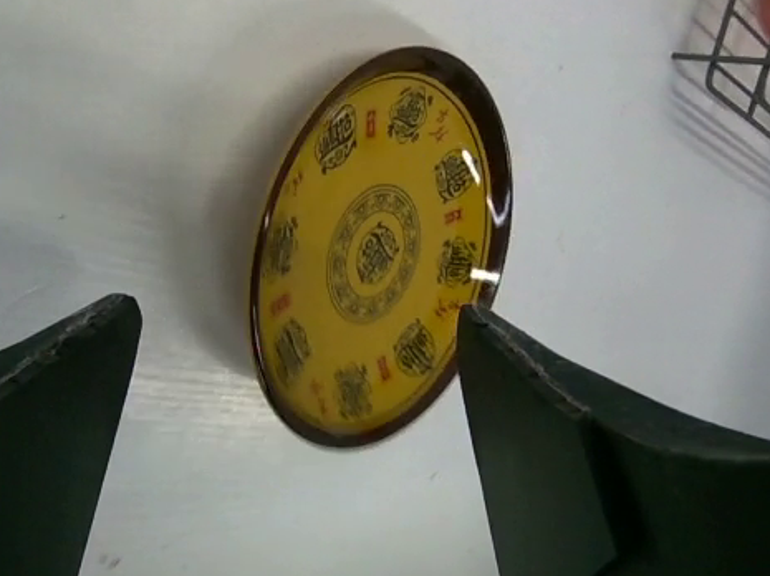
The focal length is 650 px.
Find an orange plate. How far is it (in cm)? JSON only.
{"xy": [388, 212], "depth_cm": 26.1}
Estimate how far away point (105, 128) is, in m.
0.19
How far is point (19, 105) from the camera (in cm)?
17.8
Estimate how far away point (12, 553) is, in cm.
9.3
